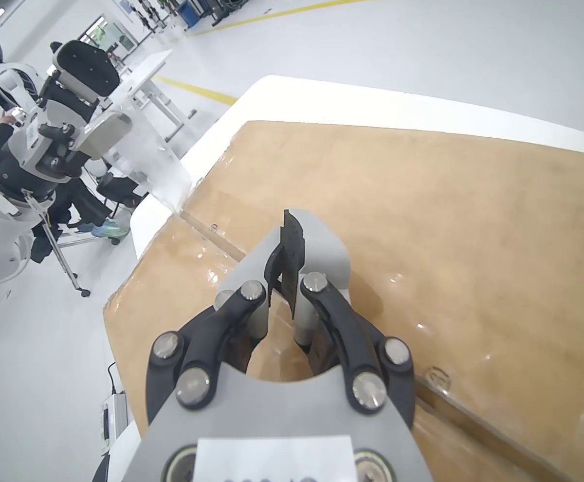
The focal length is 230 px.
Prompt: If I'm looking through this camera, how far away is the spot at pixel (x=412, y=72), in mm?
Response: Around 1198 millimeters.

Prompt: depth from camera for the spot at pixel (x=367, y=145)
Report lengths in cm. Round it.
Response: It's about 15 centimeters away.

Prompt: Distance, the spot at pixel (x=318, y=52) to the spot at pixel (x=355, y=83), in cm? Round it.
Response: Around 67 centimeters.

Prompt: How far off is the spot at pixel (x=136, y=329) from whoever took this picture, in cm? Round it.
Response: Roughly 18 centimeters from the viewpoint.

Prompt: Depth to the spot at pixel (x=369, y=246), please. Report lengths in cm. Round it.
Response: Close to 12 centimeters.

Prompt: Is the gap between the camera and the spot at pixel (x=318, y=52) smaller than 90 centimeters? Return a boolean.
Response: False

